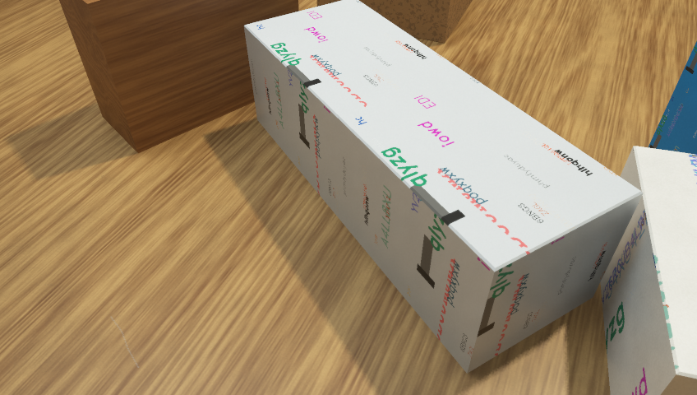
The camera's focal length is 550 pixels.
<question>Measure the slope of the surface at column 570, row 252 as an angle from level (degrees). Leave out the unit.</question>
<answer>90</answer>
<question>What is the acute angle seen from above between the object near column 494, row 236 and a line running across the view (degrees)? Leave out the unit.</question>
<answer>59</answer>
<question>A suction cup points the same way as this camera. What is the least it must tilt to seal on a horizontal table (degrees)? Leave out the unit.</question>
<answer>47</answer>
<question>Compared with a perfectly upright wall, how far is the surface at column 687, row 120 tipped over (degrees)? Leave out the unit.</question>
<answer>0</answer>
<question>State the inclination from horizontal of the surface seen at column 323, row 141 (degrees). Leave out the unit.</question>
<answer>90</answer>
